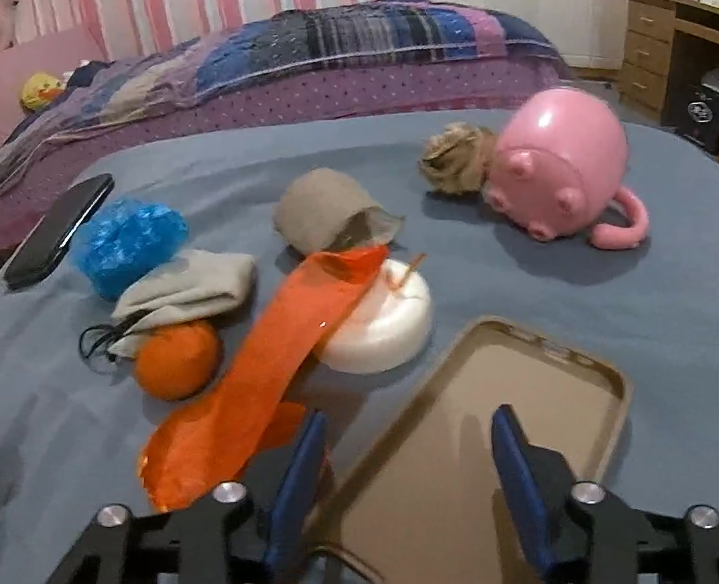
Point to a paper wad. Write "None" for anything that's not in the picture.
(455,159)
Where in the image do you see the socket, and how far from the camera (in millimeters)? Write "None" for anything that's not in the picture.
None
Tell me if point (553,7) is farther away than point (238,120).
Yes
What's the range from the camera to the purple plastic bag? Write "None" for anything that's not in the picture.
None
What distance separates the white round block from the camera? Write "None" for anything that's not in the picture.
167 millimetres
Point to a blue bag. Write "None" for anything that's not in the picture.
(127,242)
